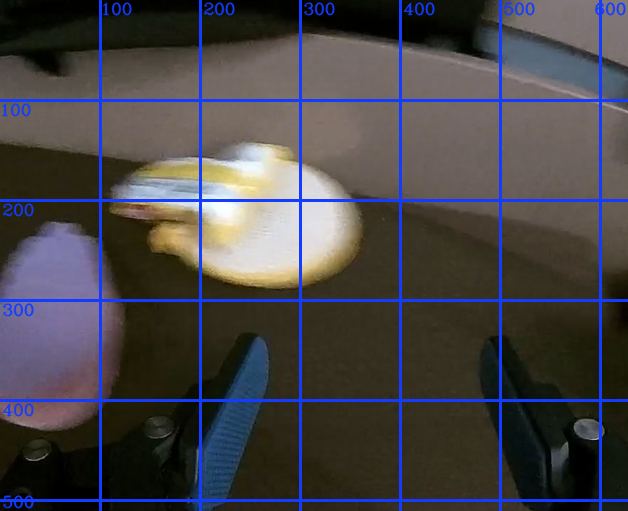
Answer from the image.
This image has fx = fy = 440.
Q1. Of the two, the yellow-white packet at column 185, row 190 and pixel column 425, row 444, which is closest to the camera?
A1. pixel column 425, row 444

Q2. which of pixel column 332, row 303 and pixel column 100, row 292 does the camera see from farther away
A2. pixel column 332, row 303

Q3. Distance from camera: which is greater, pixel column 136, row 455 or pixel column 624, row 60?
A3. pixel column 624, row 60

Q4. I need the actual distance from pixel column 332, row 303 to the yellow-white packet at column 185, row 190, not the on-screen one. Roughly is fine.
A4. 10 cm

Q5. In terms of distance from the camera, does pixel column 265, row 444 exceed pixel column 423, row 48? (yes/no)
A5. no

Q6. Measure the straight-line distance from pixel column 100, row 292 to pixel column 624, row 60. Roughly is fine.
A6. 32 cm

